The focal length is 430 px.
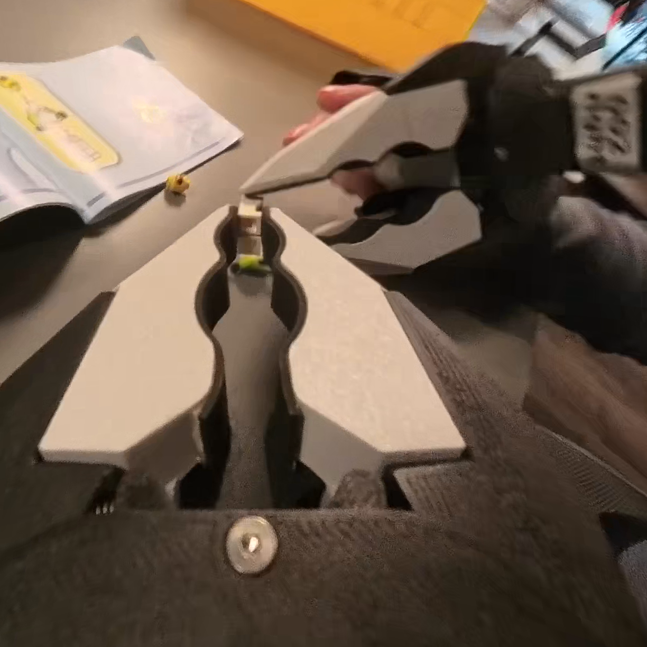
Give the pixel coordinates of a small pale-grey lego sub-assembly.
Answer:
(243, 227)

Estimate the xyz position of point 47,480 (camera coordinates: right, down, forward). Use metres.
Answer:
(-0.039, 0.022, 0.059)

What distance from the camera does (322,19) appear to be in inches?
15.49

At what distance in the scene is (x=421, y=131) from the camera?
0.16m

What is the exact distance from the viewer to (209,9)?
0.33m

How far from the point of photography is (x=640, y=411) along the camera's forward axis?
5.684 feet

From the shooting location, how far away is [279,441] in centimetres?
18.9

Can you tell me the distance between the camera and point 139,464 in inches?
2.51

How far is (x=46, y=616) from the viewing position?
4.6cm

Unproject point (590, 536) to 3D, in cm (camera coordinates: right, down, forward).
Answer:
(3.3, 2.6, 6.6)

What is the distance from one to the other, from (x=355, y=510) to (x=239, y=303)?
15.8 cm

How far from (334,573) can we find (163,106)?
0.27 metres

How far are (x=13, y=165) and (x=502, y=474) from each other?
0.579 ft

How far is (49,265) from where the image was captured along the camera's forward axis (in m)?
0.16

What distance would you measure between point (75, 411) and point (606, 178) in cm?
97.2
